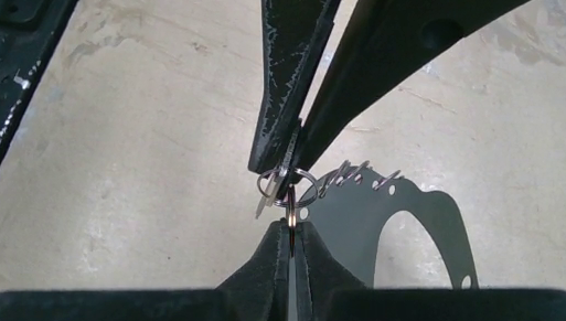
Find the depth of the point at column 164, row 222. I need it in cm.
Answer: Around 27.3 centimeters.
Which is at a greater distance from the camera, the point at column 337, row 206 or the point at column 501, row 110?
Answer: The point at column 501, row 110.
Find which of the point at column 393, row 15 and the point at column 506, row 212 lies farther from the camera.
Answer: The point at column 506, row 212.
